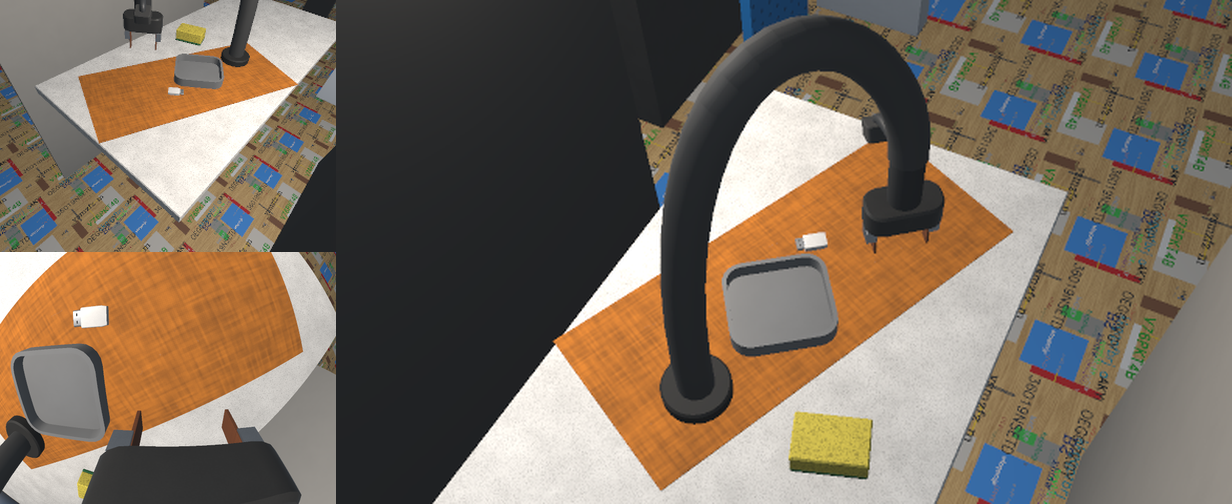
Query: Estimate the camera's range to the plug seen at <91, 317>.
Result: 17.1 cm
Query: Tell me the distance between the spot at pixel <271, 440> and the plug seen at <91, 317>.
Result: 52.6 cm
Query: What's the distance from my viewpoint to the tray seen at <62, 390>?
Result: 20.9 cm
